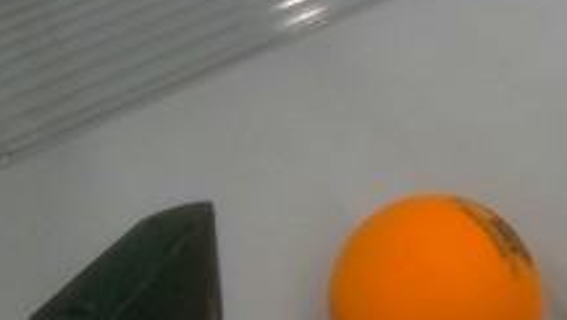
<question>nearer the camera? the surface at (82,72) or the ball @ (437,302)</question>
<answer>The ball @ (437,302)</answer>
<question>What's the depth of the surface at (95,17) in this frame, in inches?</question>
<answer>9.0 in</answer>
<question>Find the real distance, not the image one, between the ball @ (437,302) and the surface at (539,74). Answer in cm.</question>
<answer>10.5 cm</answer>
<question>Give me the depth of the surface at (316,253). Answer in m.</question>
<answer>0.144 m</answer>
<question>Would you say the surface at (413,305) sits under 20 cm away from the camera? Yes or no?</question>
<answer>Yes</answer>
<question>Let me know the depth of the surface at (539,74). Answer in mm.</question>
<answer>165 mm</answer>
